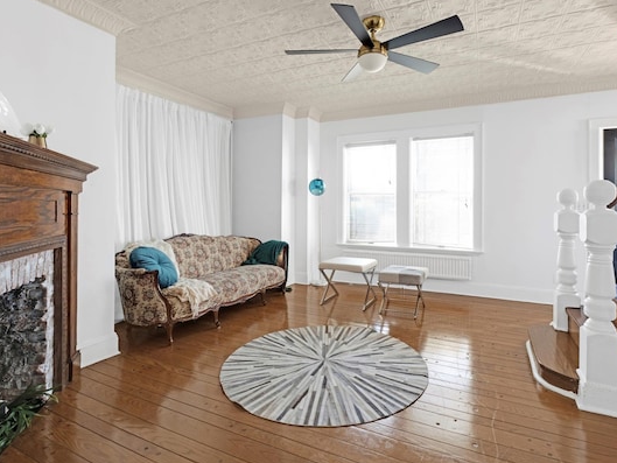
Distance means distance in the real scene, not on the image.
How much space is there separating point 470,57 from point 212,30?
105 inches

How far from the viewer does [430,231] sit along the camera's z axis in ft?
18.4

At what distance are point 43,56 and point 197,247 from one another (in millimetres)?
2592

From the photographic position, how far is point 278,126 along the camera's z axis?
5.82 m

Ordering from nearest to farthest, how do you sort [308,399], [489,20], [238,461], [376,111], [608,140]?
[238,461]
[308,399]
[489,20]
[608,140]
[376,111]

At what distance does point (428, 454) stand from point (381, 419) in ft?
1.20

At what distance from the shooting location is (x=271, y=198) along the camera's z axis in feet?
19.4

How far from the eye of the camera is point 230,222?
20.3 ft

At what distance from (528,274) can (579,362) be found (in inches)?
102

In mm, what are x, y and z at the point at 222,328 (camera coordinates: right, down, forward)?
(-905, 1024, 3950)

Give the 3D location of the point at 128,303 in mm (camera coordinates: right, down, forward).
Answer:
(-1701, 688, 3604)

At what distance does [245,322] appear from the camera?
4128 mm

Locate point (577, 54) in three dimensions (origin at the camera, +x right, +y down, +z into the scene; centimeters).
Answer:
(282, -185, 368)

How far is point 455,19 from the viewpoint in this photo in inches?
93.1

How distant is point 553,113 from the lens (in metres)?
4.67

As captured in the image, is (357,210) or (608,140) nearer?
(608,140)

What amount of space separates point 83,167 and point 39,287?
858 millimetres

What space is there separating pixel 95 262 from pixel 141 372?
993 mm

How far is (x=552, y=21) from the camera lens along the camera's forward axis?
10.0 feet

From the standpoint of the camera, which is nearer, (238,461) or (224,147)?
(238,461)

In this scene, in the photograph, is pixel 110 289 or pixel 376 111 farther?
pixel 376 111

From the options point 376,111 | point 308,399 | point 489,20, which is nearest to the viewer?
point 308,399

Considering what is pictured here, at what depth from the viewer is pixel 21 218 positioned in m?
2.14
